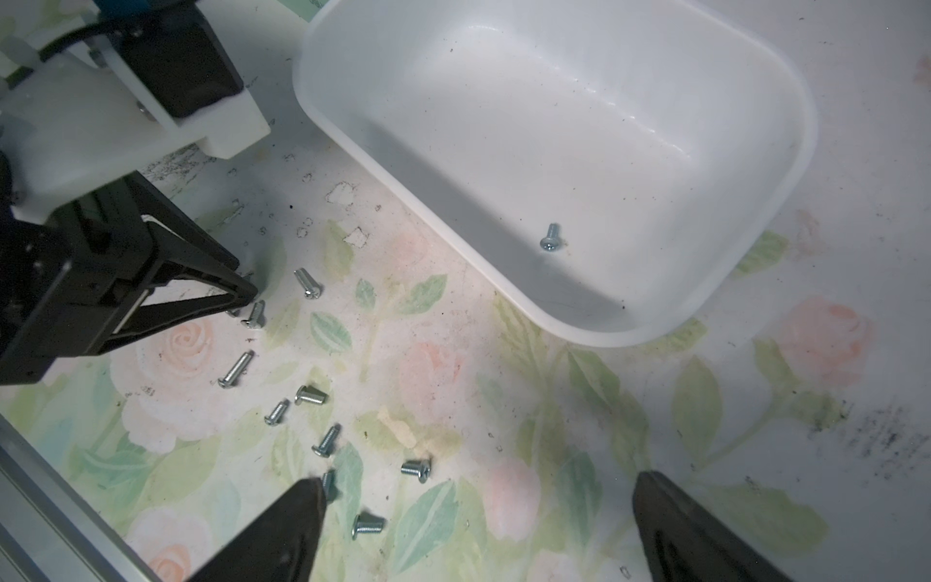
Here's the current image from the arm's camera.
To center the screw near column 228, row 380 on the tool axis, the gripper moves 159mm left and 53mm down.
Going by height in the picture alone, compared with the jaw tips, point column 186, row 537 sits lower.
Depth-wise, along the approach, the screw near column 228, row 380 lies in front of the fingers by 106mm.
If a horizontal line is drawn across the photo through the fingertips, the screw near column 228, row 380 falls above it.
